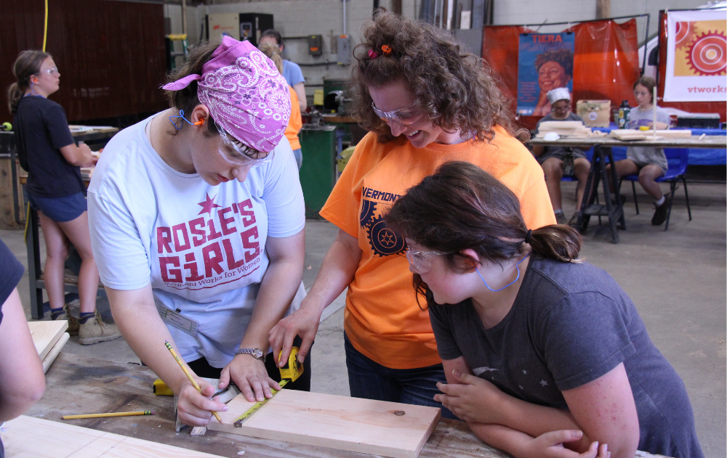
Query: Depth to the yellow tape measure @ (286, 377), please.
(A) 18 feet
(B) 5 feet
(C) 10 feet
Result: B
